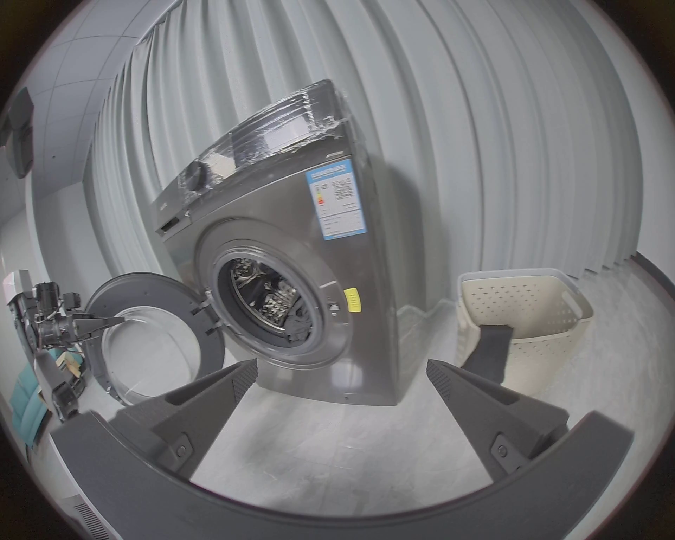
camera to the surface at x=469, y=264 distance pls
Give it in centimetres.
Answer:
74.3 cm
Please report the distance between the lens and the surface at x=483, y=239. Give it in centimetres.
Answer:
69.0 cm
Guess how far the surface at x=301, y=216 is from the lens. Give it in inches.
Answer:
11.2 in
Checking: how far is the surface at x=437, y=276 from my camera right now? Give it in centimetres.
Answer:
82.4 cm
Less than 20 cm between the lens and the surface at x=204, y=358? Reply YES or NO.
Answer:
NO
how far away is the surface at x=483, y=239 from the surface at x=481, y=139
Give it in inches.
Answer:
16.9 in
